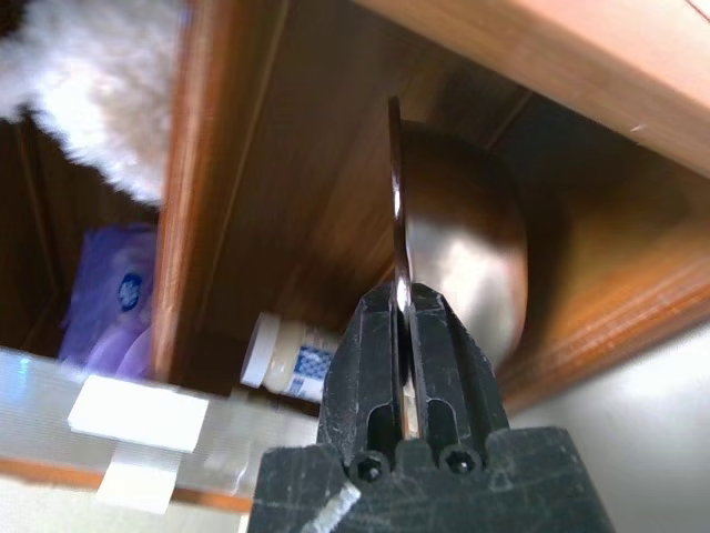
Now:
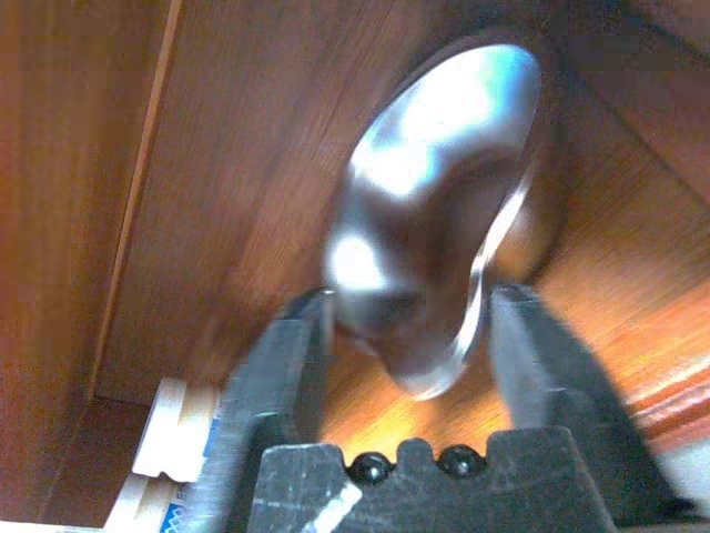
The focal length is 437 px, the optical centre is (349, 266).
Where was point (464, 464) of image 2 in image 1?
on the gripper
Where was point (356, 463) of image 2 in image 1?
on the gripper
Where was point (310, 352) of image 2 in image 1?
on the gripper
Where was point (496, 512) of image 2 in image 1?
on the gripper
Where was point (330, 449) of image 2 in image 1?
on the gripper
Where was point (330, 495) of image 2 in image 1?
on the gripper
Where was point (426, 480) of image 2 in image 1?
on the gripper
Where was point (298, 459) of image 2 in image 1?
on the gripper
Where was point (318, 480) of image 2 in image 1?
on the gripper
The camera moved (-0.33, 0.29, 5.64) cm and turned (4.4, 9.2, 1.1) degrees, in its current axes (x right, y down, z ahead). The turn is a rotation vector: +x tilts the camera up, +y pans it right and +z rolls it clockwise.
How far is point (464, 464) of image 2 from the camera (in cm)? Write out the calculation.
Same point in image 1: it moves with the camera, so can't triangulate
Depth ≈ 6.5 cm
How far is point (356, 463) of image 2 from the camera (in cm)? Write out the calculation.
Same point in image 1: it moves with the camera, so can't triangulate
Depth ≈ 6.5 cm
